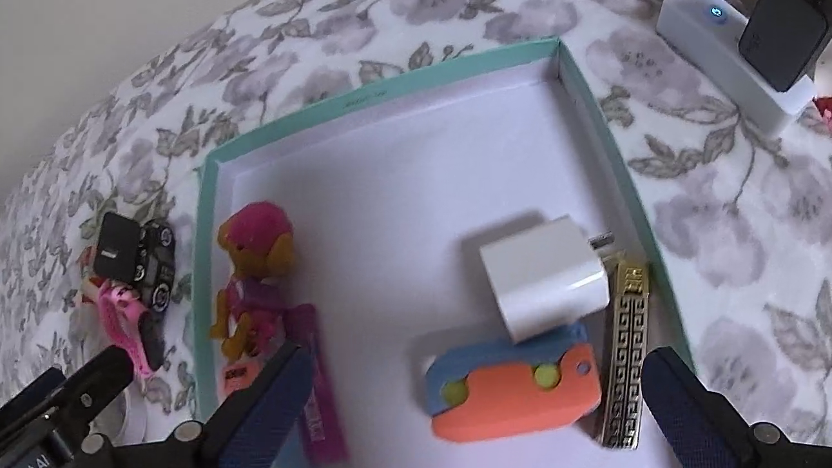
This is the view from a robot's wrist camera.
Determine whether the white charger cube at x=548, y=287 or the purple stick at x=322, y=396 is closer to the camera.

The white charger cube

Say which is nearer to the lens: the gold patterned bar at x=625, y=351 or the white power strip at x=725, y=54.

The gold patterned bar

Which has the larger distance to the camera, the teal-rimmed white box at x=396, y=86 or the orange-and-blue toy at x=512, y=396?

The teal-rimmed white box

